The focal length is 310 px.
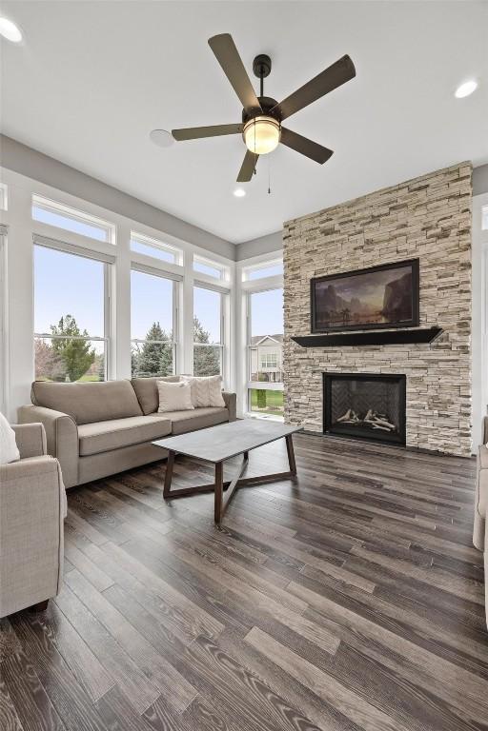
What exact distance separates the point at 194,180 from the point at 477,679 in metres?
4.46

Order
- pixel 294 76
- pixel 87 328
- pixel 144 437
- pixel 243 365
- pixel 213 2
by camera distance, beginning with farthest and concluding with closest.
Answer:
pixel 243 365 > pixel 87 328 > pixel 144 437 > pixel 294 76 > pixel 213 2

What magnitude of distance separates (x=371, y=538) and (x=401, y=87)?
332cm

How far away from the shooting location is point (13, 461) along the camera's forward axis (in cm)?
155

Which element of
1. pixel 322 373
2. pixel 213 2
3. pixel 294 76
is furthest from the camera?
pixel 322 373

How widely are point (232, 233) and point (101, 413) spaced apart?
3673mm

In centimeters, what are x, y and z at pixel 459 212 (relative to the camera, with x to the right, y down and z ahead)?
(242, -171, 348)

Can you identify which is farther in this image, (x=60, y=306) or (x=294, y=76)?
(x=60, y=306)

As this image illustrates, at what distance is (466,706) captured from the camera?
1.01 meters

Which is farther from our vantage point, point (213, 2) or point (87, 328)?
point (87, 328)

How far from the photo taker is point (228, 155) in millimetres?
3242

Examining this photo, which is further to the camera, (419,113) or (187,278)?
(187,278)

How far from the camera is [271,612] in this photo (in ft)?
4.56

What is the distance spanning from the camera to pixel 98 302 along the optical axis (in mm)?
3938

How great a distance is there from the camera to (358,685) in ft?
3.51

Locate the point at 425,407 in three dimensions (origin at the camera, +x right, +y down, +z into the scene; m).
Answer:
(2.17, 0.51, 3.73)

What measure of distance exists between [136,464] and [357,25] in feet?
12.4

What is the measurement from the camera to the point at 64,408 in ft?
10.1

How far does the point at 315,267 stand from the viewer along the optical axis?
183 inches

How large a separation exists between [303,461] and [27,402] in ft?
9.72

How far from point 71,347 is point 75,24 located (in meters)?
2.76

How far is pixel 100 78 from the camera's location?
238 cm

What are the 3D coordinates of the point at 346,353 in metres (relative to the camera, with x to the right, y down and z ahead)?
(1.43, -0.17, 4.35)
